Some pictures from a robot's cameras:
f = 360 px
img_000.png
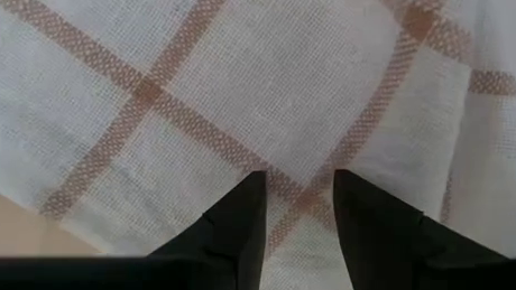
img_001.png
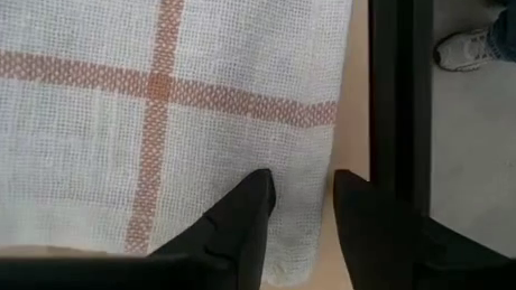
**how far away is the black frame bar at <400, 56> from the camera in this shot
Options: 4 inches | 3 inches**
4 inches

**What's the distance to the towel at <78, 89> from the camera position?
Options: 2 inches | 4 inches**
4 inches

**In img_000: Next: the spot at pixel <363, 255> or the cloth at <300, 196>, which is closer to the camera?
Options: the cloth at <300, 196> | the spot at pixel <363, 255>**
the spot at pixel <363, 255>

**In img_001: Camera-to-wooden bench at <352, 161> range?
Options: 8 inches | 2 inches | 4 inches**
4 inches

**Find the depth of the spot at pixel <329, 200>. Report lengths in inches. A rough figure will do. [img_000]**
4 inches.

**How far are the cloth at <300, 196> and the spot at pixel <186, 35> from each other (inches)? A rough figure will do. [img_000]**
2 inches.

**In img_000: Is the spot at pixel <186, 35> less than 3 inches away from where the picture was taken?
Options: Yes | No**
No

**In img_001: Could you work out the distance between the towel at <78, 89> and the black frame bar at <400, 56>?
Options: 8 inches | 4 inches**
4 inches

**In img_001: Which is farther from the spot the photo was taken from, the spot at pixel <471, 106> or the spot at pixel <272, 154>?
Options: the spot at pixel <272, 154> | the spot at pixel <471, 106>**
the spot at pixel <471, 106>

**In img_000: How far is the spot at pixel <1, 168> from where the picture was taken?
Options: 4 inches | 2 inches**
4 inches

